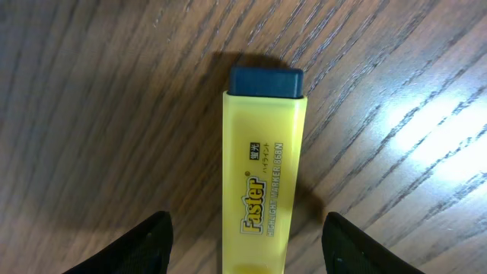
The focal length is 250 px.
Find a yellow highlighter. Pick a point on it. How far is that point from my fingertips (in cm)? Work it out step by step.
Where the fingertips would meet: at (243, 224), depth ≈ 9.5 cm
Yellow highlighter: at (264, 101), depth ≈ 7.1 cm
Forward = object depth − fingertip depth = 7.1 − 9.5 = -2.4 cm
Right of the fingertips ≈ 0.6 cm
Down from the fingertips ≈ -4.4 cm
Straight-line distance = √(forward² + right² + down²) = √((-2.4)² + 0.6² + (-4.4)²) = 5.0 cm
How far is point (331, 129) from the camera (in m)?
0.087
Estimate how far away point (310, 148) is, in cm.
9.0
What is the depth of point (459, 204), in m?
0.093
